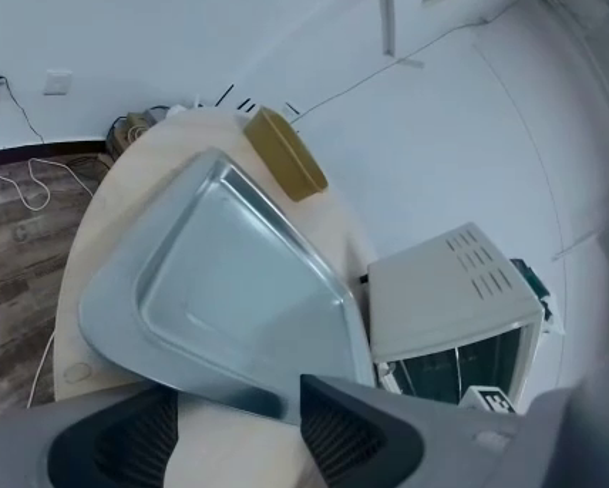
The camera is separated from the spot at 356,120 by 150.0cm.
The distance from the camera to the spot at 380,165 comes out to 156.7cm.
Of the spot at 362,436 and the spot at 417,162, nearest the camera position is the spot at 362,436.
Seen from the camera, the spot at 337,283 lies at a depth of 32.4cm.
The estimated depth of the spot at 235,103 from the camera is 109.4cm.
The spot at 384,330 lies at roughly 33.0cm from the camera.
